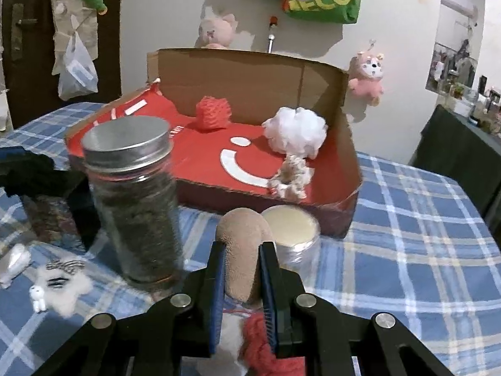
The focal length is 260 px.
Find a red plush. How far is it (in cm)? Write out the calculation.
Location: (213, 112)
Opposite edges: (213, 97), (213, 129)
Size in the image = 129 - 97 = 32 px
Actual size ≈ 5.4 cm
Distance from the camera = focal length * actual size / size in the image = 260 * 5.4 / 32 = 43.9 cm
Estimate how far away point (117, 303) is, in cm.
17.3
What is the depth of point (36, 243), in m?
0.20
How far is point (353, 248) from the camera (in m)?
0.24
